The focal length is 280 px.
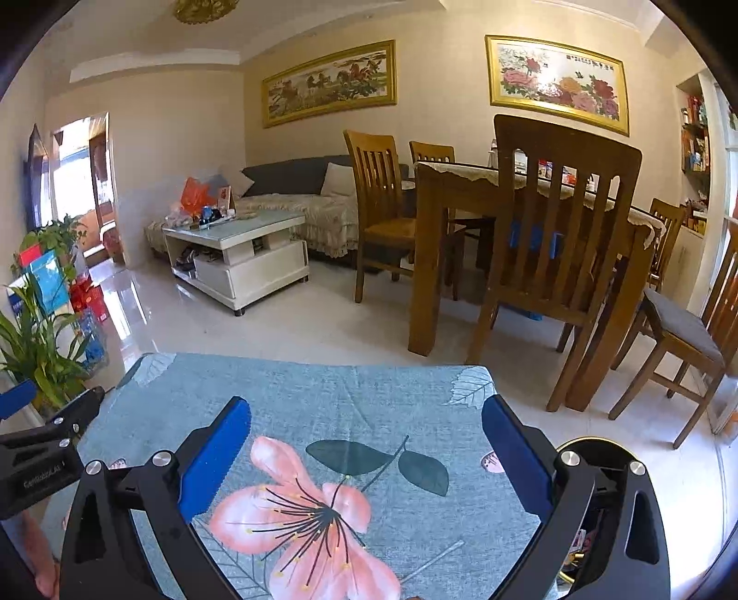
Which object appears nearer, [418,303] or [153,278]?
[418,303]

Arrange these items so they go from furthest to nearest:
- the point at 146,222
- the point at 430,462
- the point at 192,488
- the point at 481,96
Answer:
1. the point at 146,222
2. the point at 481,96
3. the point at 430,462
4. the point at 192,488

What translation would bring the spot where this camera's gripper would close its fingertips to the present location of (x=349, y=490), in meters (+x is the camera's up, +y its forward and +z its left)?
(-0.145, 0.128, 0.016)

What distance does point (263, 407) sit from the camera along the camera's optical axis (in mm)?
355

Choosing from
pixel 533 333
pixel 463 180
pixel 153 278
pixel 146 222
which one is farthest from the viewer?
pixel 146 222

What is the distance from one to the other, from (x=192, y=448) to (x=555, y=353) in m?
1.45

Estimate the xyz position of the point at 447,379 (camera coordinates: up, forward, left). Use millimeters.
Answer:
(-92, 404, -124)

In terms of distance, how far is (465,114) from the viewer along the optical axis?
1.75m

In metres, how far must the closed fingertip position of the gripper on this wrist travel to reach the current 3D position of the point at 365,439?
0.22

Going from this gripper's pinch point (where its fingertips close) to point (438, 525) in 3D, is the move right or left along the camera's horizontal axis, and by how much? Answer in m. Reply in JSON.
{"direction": "right", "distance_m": 0.073}

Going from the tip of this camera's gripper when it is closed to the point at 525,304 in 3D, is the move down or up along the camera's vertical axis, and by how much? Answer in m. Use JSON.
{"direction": "up", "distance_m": 0.077}

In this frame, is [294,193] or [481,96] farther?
[294,193]

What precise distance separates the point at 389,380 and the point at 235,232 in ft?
4.28

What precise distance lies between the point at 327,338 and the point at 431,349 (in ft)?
1.56

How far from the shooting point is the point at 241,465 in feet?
0.90

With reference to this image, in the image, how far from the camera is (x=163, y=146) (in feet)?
7.39

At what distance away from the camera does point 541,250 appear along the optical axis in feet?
2.23

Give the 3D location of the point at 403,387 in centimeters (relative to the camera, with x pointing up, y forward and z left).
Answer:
(-9.8, 39.0, -5.6)

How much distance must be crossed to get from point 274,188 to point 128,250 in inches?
75.32

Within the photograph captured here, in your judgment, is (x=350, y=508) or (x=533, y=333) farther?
(x=533, y=333)

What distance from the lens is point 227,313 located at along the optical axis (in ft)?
4.97

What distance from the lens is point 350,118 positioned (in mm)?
2292

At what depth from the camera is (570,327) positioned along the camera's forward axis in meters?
1.07

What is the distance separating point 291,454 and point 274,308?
134.7 centimetres

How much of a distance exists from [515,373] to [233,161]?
3.96 meters

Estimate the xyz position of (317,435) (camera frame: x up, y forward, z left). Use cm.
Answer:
(-14.3, 32.0, 5.7)

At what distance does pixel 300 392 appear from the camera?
1.257 feet
